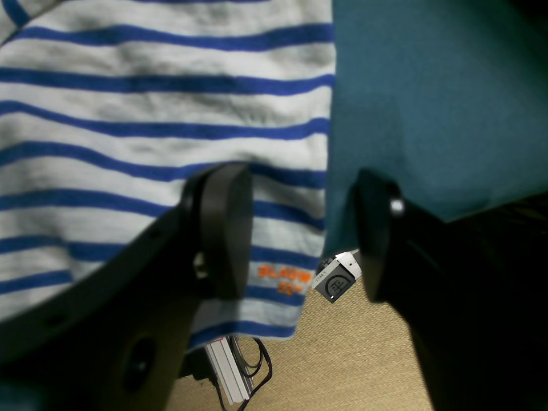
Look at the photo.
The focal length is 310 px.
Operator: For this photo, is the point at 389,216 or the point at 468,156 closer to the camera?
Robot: The point at 389,216
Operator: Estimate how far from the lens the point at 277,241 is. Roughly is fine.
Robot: About 5 in
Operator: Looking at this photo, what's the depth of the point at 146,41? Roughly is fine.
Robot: About 5 in
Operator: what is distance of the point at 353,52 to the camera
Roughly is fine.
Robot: About 4 in
